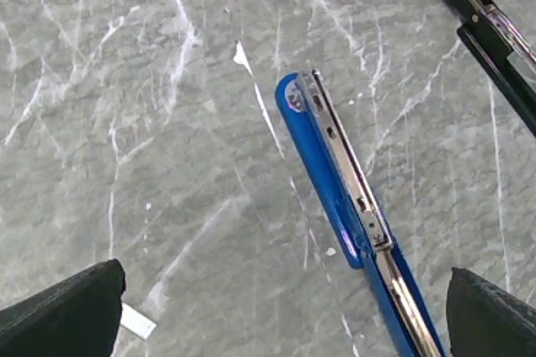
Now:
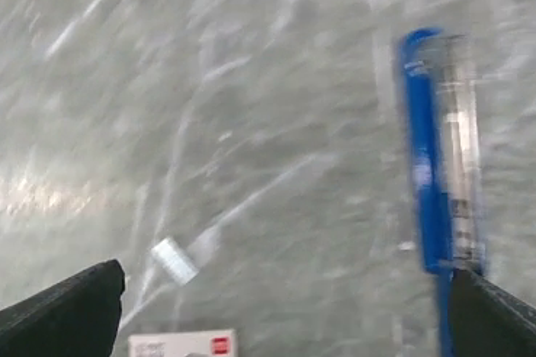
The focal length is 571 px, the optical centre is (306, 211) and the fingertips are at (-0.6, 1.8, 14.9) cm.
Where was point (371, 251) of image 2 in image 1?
[303, 264]
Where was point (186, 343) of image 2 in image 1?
out of view
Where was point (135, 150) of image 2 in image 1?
[75, 238]
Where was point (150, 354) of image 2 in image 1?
out of view
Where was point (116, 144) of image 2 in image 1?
[58, 238]
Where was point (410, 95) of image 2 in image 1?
[295, 128]
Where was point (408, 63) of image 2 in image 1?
[286, 104]
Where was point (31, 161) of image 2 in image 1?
out of view
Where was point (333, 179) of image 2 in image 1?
[251, 214]
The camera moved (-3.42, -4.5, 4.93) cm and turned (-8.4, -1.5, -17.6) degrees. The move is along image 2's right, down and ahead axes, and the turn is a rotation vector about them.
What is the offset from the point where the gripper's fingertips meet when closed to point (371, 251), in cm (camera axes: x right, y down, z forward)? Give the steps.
In image 1: (303, 264)
Lens distortion: small
With the camera's turn undone = (303, 264) rotated by (8.4, 1.5, 17.6) degrees = (315, 180)
Disparity in y = 180 - 251 = -71 px
Pixels from centre = 180 - 211 = -31 px
Depth = (focal length × move down - pixels from centre × move ahead) / disparity = (571 × (-4.5) - (-31) × 4.93) / (-71) = (-2569.5 - (-152.83)) / (-71) = -2416.67 / (-71) = 34.0 cm
Right of the camera = (x - centre x) × depth / focal length = (371 - 306) × 34.0 / 571 = 3.9 cm
Down from the camera = (y - centre y) × depth / focal length = (251 - 211) × 34.0 / 571 = 2.4 cm
From the fingertips = (right, down, depth) - fingertips = (3.9, 2.4, 34.0) - (-0.6, 1.8, 14.9) = (4.5, 0.6, 19.1) cm
Between the fingers? no
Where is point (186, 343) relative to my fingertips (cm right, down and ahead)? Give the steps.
In image 1: out of view, so can't triangulate
Depth by eye ≈ 29.5 cm
Right of the camera = (x - centre x) × depth / focal length = (186 - 306) × 29.5 / 571 = -6.2 cm
Down from the camera = (y - centre y) × depth / focal length = (343 - 211) × 29.5 / 571 = 6.8 cm
From the fingertips = (right, down, depth) - fingertips = (-6.2, 6.8, 29.5) - (-0.6, 1.8, 14.9) = (-5.6, 5.0, 14.6) cm
Between the fingers? no
